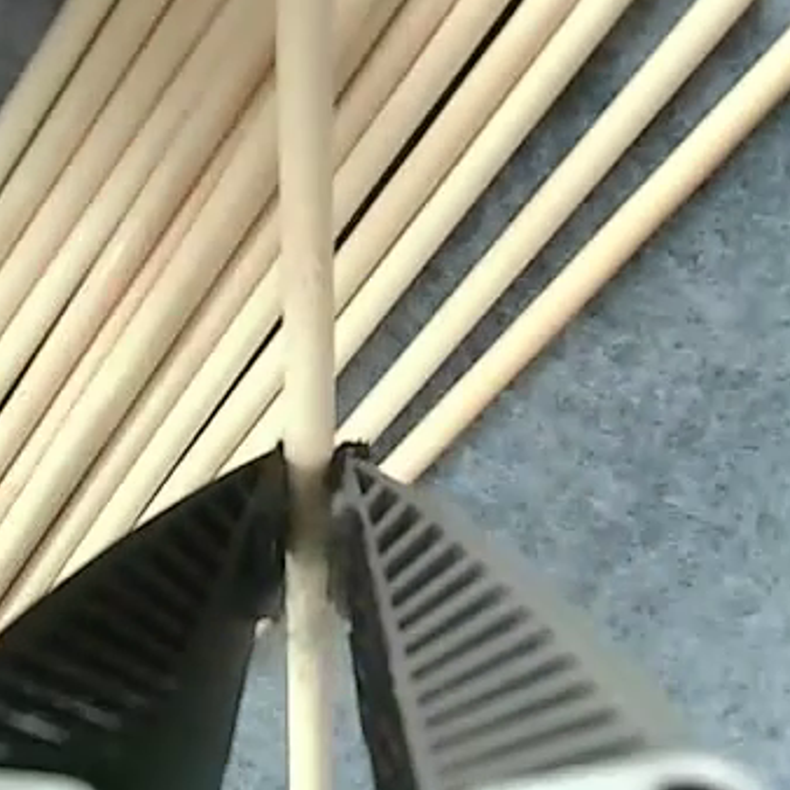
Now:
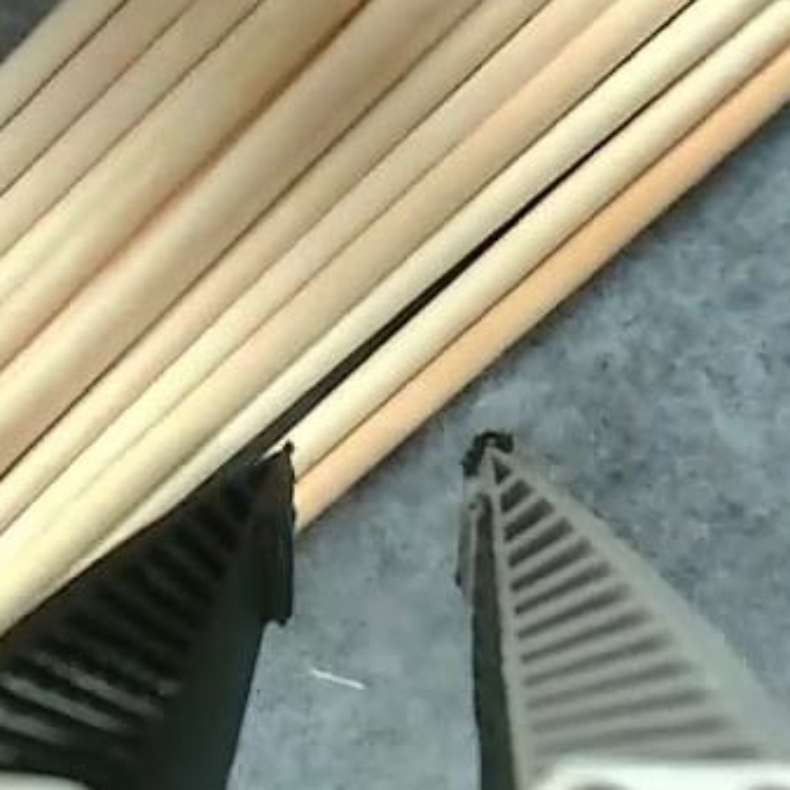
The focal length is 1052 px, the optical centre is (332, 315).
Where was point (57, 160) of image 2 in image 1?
[66, 183]
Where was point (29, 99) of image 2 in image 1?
[29, 136]
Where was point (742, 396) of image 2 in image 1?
[705, 271]
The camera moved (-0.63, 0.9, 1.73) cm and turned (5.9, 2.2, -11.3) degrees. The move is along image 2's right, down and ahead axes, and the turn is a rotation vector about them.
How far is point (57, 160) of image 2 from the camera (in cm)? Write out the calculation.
In image 1: (66, 183)
Lens distortion: small
Corrected for the turn = (66, 183) rotated by (-5.9, -2.2, 11.3) degrees = (46, 237)
Parallax in y = 237 − 160 = 77 px
Pixels from centre = 237 − 315 = -78 px
Depth = (focal length × move down − pixels from centre × move ahead) / parallax = (1052 × 0.9 − (-78) × 1.73) / 77 = (946.8 − (-134.94)) / 77 = 1081.74 / 77 = 14.0 cm
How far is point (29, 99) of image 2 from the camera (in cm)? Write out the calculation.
In image 1: (29, 136)
Lens distortion: small
Corrected for the turn = (29, 136) rotated by (-5.9, -2.2, 11.3) degrees = (20, 185)
Parallax in y = 185 − 99 = 86 px
Pixels from centre = 185 − 315 = -130 px
Depth = (focal length × move down − pixels from centre × move ahead) / parallax = (1052 × 0.9 − (-130) × 1.73) / 86 = (946.8 − (-224.9)) / 86 = 1171.7 / 86 = 13.6 cm
